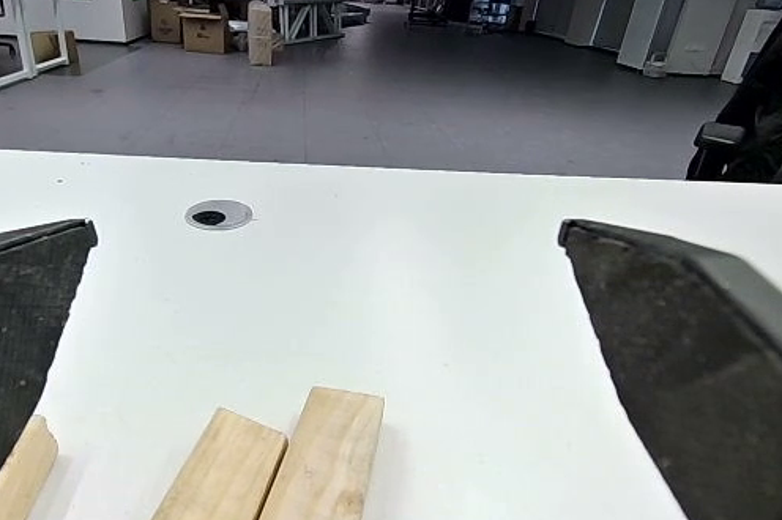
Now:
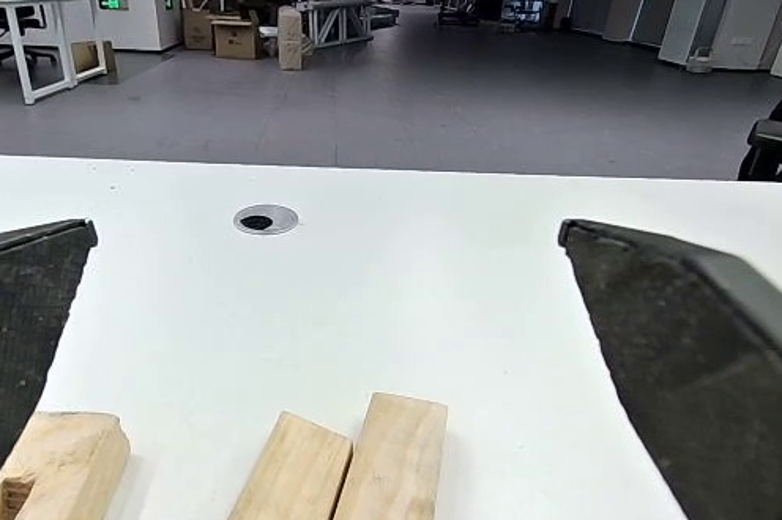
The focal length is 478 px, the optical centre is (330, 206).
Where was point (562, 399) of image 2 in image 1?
[498, 390]
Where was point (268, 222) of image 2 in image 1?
[221, 218]
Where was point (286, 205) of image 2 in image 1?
[241, 201]
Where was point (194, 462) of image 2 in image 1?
[125, 462]
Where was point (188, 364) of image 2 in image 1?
[126, 362]
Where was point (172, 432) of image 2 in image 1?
[104, 432]
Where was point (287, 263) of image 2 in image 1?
[237, 259]
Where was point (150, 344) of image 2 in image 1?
[87, 342]
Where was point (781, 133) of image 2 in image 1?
[725, 135]
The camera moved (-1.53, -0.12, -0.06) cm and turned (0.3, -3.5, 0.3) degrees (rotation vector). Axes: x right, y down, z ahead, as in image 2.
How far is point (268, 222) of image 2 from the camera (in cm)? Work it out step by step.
In image 1: (221, 218)
Lens distortion: small
Without the rotation = (221, 218) rotated by (-0.3, 3.5, -0.3) degrees = (251, 221)
Disparity in x = 251 - 268 = -17 px
Pixels from centre = 251 - 330 = -79 px
Depth = (focal length * move right - pixels from centre * move ahead) / disparity = (478 * (-1.53) - (-79) * (-0.06)) / (-17) = (-731.34 - 4.74) / (-17) = -736.08 / (-17) = 43.3 cm
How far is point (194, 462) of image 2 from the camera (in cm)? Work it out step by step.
In image 1: (125, 462)
Lens distortion: small
Without the rotation = (125, 462) rotated by (-0.3, 3.5, -0.3) degrees = (160, 460)
Disparity in x = 160 - 194 = -34 px
Pixels from centre = 160 - 330 = -170 px
Depth = (focal length * move right - pixels from centre * move ahead) / disparity = (478 * (-1.53) - (-170) * (-0.06)) / (-34) = (-731.34 - 10.2) / (-34) = -741.54 / (-34) = 21.8 cm
